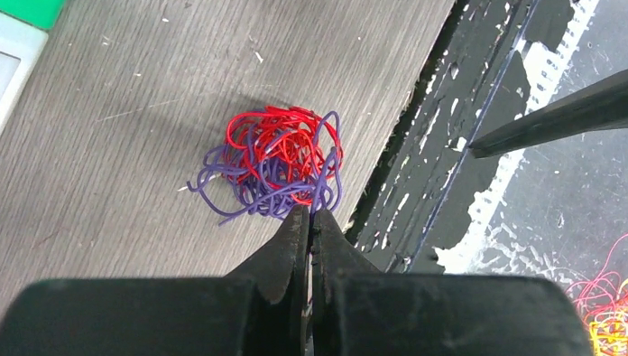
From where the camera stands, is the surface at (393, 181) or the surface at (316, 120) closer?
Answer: The surface at (316, 120)
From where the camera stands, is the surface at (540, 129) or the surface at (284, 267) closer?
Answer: The surface at (284, 267)
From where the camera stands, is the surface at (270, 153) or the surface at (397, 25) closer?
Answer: The surface at (270, 153)
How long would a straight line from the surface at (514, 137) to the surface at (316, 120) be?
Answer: 0.155 m
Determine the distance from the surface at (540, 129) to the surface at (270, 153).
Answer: 0.155 m
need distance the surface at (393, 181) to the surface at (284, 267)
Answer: 0.234 m
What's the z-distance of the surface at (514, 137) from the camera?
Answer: 0.119 m
